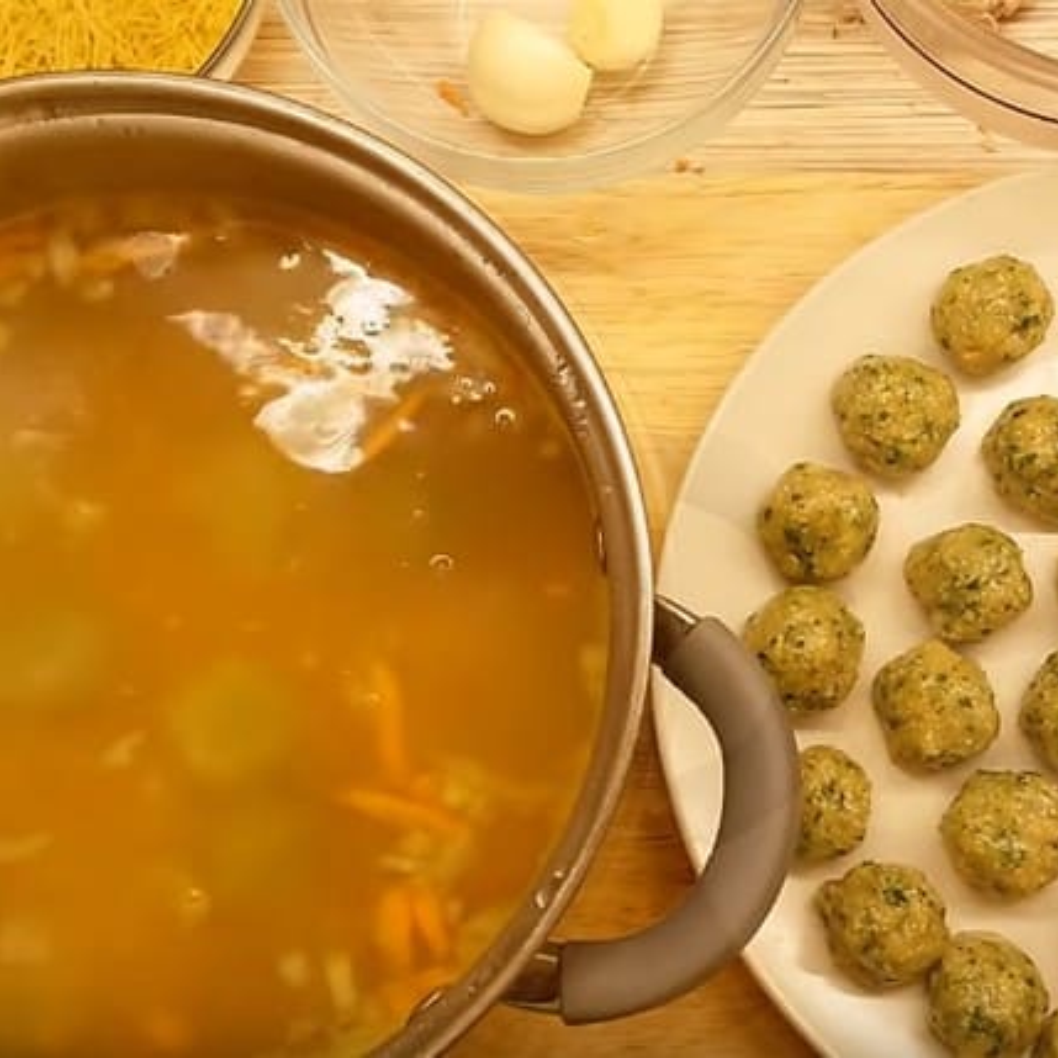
Measured in 3D, the distance from the pot handle located at x=728, y=864 to the spot at x=790, y=558 is fourteen centimetres.
The photo places the pot handle located at x=728, y=864 at a depth of fifty-seven centimetres.
Measured from the camera, the farther of the spot at x=361, y=758 and the spot at x=1032, y=630 is the spot at x=1032, y=630.
Going straight from the spot at x=1032, y=630 to the spot at x=721, y=302 covers twelve centimetres.
The range from the camera to the spot at x=721, y=302 is seventy-three centimetres.
